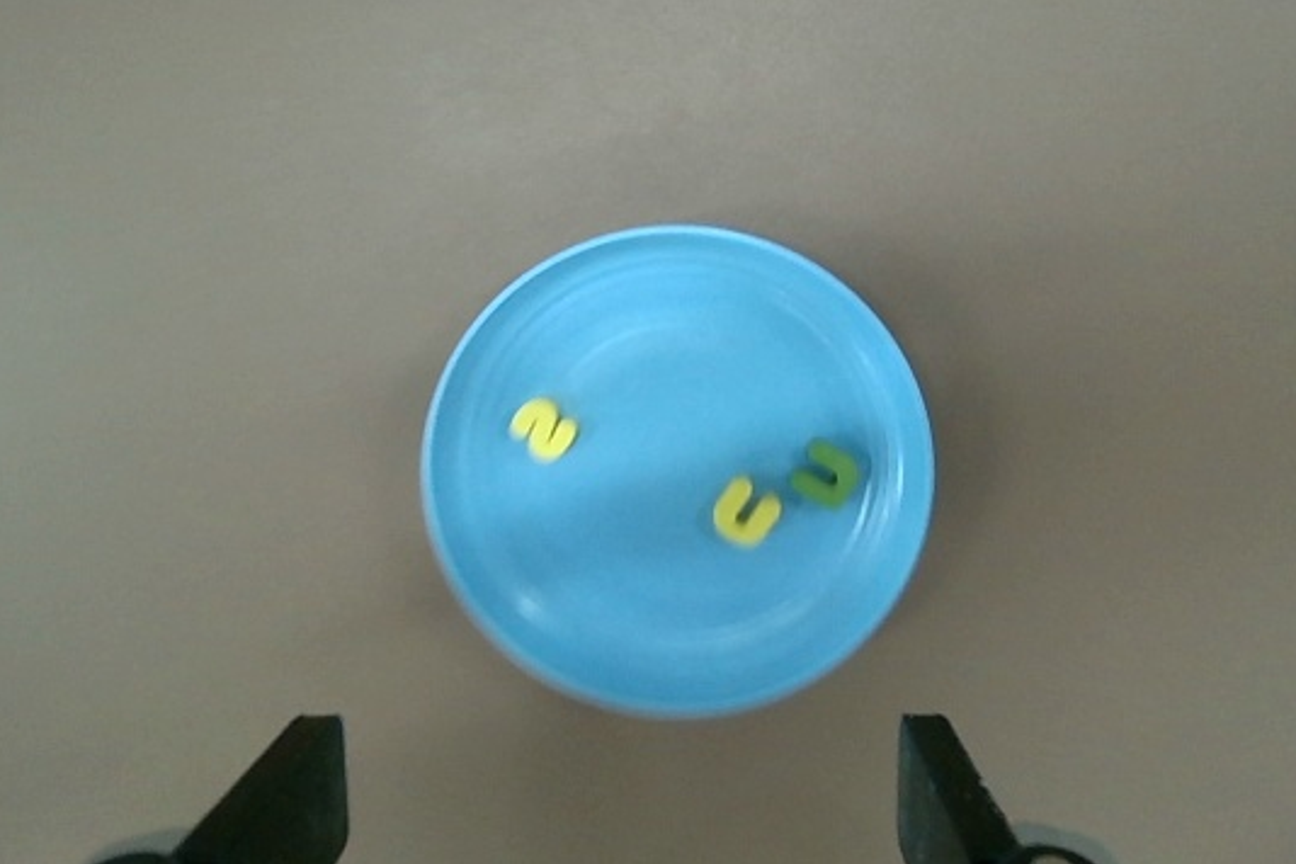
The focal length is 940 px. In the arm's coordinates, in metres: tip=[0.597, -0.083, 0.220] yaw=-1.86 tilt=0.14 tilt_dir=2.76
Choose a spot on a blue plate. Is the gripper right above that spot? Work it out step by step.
Blue plate: pixel (702, 350)
Spot straight below the gripper: (665, 409)
Error right in the image ≈ 0.015 m
Error up in the image ≈ 0.023 m
Image right, in the arm's axes = (cos(yaw), sin(yaw)) = (cos(-1.86), sin(-1.86)) = (-0.285, -0.958)
Image up, in the arm's axes = (-sin(yaw), cos(yaw)) = (0.958, -0.285)
Move = error right · image right + error up · image up = 0.015 · (-0.285, -0.958) + 0.023 · (0.958, -0.285) = (0.018, -0.021) m
New position = tip + move = (0.597, -0.083) + (0.018, -0.021) = (0.615, -0.104) m
Length of the move = √(0.018² + (-0.021)²) = 0.028 m
Lined up (within 0.02 m)? 0.028 ≥ 0.02, so no
